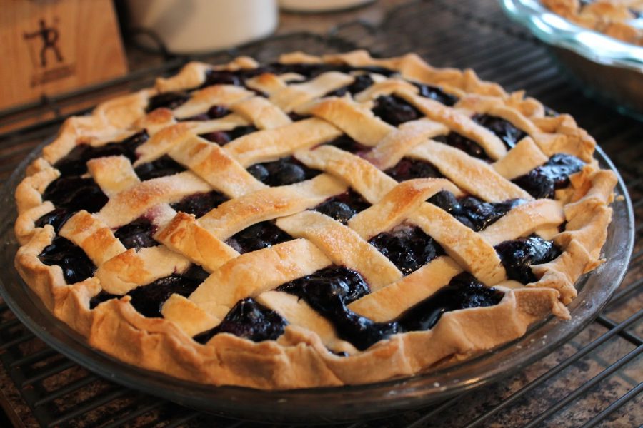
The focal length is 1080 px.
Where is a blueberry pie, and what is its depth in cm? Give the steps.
Pixel: (311, 218)
Opposite edges: (19, 235), (611, 201)
Size in pixels = √((611 − 19)² + (235 − 201)²) = 593 px
Actual size ≈ 24.5 cm
Distance from the camera = focal length × actual size / size in pixels = 1080 × 24.5 / 593 = 44.6 cm
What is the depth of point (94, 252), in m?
0.434
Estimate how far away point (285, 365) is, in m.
0.375
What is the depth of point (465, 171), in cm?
47.1
